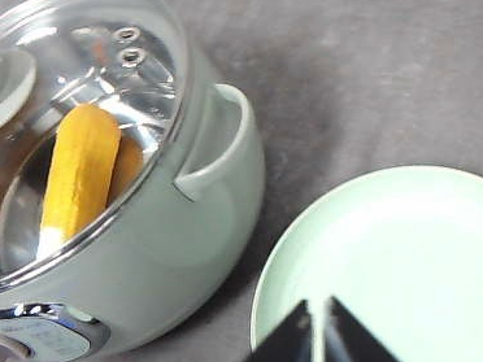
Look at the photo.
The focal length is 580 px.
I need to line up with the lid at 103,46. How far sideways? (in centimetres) 15.4 cm to the left
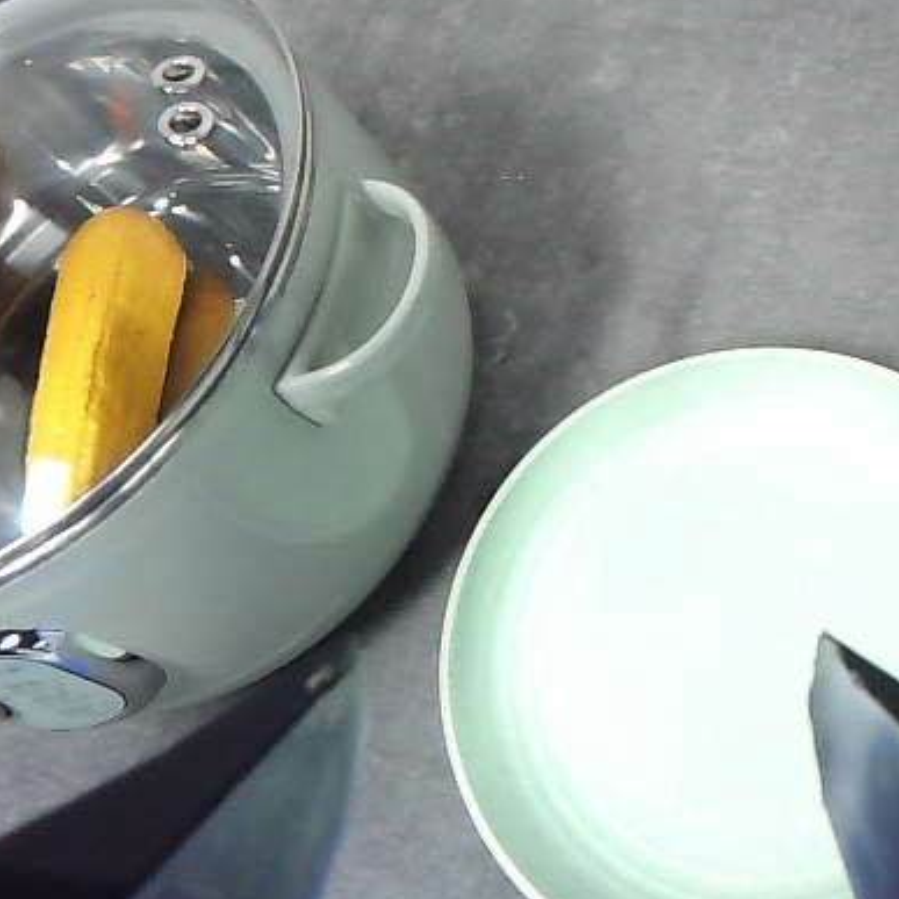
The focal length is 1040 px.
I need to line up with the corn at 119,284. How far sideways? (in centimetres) 17.3 cm to the left
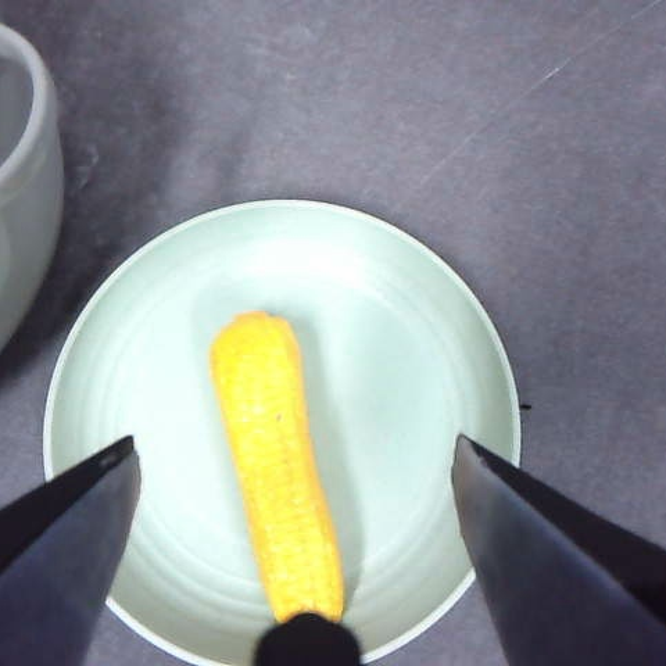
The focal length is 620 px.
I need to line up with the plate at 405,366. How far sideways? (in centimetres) 5.1 cm to the right
